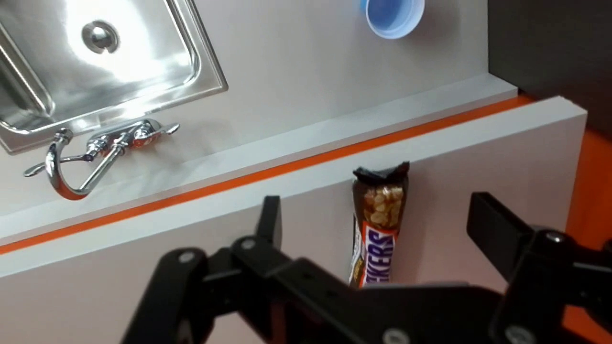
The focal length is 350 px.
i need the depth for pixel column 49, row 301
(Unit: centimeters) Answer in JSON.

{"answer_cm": 25.0}

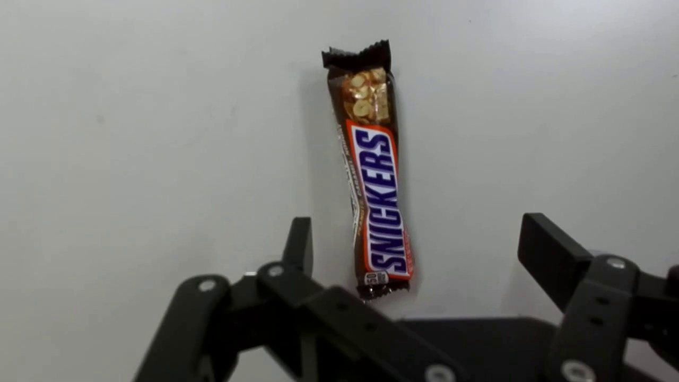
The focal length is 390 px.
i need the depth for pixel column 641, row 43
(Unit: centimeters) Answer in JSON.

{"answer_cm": 21.8}

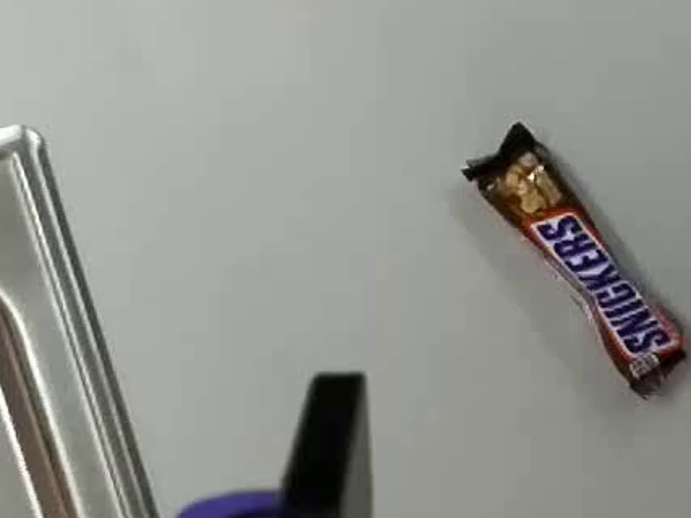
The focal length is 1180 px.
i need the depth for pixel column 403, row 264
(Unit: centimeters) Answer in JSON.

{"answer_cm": 51.1}

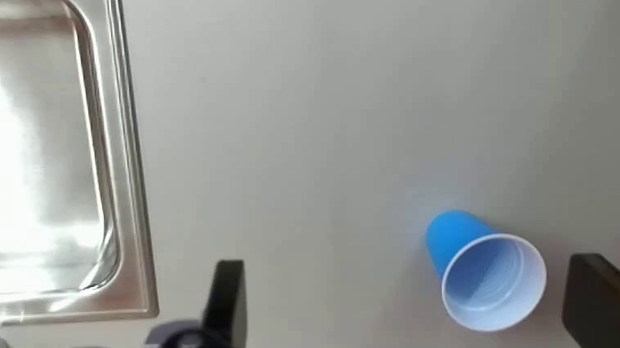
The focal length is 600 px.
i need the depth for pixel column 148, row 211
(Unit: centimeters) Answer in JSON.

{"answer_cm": 59.8}

